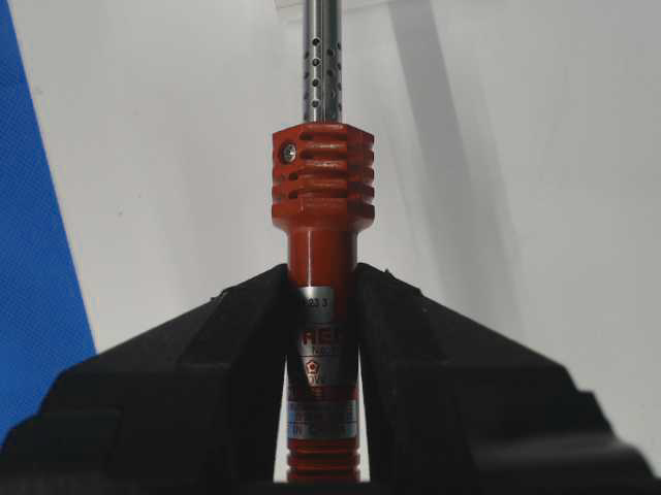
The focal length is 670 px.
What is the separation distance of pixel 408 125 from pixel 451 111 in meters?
0.01

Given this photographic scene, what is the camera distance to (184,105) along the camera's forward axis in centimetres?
21.7

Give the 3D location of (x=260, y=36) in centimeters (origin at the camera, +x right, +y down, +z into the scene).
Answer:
(-2.1, -7.0, 21.4)

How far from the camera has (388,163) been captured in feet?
0.71

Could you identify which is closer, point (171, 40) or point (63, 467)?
point (63, 467)

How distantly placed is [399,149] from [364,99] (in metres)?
0.02

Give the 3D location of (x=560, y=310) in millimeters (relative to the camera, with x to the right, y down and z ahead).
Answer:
(76, 18, 219)

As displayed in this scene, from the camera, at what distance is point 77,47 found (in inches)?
8.54

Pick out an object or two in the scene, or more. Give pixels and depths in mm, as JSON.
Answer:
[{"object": "soldering iron", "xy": [322, 175], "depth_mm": 151}]

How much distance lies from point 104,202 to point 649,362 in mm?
186

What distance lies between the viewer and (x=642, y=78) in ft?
0.69

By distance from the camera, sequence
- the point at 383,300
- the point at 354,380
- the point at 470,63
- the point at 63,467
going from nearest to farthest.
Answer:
the point at 63,467, the point at 383,300, the point at 354,380, the point at 470,63

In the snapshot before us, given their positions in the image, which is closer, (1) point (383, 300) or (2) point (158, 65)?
(1) point (383, 300)

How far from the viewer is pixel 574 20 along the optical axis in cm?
20.9

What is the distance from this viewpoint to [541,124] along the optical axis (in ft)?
0.70

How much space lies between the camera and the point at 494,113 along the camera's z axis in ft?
0.70

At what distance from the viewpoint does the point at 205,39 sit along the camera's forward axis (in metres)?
0.21

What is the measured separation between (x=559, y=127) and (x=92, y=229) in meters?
0.15
